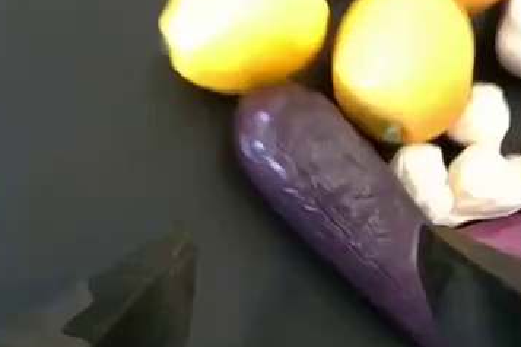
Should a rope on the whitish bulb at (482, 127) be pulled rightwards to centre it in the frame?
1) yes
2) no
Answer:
2
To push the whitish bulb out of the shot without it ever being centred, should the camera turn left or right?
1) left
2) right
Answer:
1
